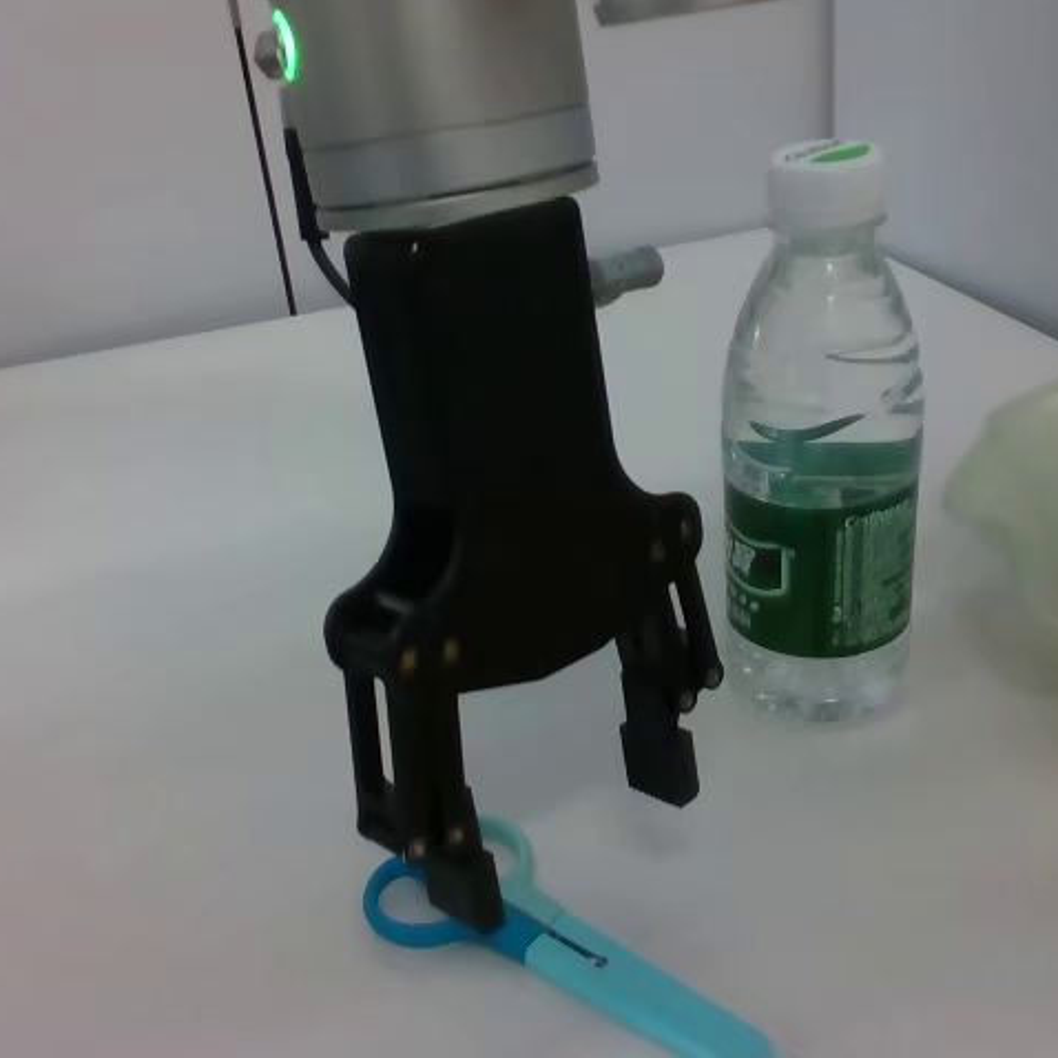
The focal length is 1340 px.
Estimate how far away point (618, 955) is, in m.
0.348
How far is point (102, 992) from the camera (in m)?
0.361
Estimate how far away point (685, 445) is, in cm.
62.8
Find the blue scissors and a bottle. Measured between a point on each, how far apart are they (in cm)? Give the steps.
Blue scissors: pixel (543, 937), depth ≈ 35.4 cm
Bottle: pixel (822, 395), depth ≈ 38.3 cm
Difference in the image plane ≈ 16.6 cm
Depth difference = 38.3 - 35.4 = 2.9 cm
Straight-line distance = sqrt(difference in the image plane^2 + depth difference^2) = sqrt(16.6^2 + 2.9^2) = 16.9 cm
